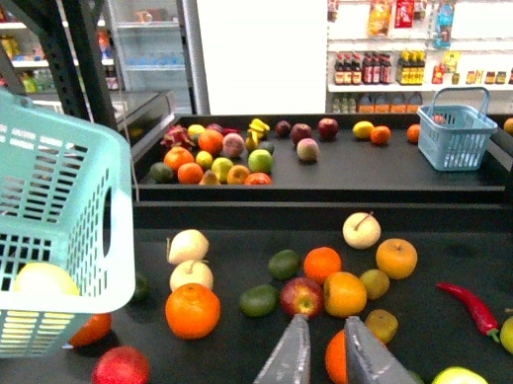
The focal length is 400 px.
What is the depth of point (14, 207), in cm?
55.9
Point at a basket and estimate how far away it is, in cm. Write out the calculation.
Position in the image: (52, 178)
Endpoints: (55, 113), (55, 351)
Size in pixels = 351 - 113 = 238 px
Physical size ≈ 29.6 cm
Depth = focal length × physical size / size in pixels = 400 × 29.6 / 238 = 49.7 cm
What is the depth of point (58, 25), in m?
0.806
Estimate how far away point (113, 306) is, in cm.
37.1
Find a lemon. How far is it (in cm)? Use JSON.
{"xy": [40, 276], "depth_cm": 44.3}
